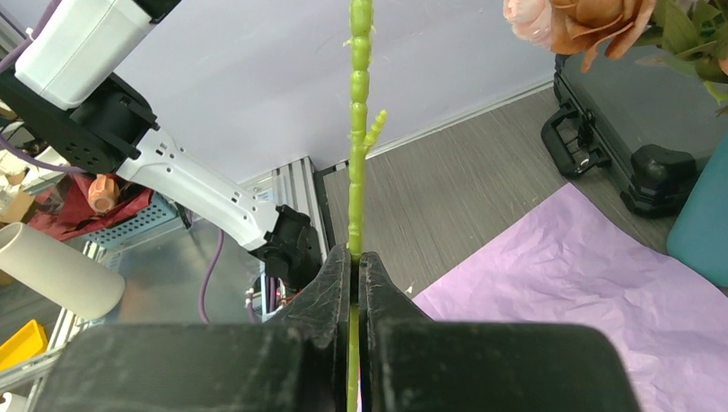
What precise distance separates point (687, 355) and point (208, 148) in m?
0.830

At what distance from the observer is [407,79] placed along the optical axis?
779 millimetres

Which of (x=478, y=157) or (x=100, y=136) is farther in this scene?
(x=478, y=157)

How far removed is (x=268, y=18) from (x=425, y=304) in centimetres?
52.6

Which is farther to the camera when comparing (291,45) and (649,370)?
(291,45)

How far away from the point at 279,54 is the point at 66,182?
60.5 cm

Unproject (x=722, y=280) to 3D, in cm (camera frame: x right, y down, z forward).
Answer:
(41.1, 8.6, 43.9)

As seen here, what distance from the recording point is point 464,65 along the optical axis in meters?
0.779

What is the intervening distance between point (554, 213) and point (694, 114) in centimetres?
21.0

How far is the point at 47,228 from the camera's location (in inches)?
31.96

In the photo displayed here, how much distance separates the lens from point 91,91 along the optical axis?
1.202ft

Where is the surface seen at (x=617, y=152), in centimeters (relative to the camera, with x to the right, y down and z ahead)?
(35.7, -7.6, 54.2)

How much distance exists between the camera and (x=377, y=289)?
0.099m

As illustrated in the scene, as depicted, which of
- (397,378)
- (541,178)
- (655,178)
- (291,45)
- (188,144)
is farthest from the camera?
(188,144)

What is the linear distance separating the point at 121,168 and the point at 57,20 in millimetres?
164

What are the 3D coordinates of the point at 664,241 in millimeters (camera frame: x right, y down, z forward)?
(400, 48, 508)

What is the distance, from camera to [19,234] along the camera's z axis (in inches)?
23.41

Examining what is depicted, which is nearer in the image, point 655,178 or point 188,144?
point 655,178

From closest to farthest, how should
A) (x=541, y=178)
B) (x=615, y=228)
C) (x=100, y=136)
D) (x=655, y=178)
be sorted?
(x=100, y=136) → (x=655, y=178) → (x=615, y=228) → (x=541, y=178)

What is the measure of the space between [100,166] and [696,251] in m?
0.680

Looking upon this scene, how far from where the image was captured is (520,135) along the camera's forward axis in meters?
0.714

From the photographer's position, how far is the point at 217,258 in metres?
0.741

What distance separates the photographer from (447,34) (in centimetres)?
72.7
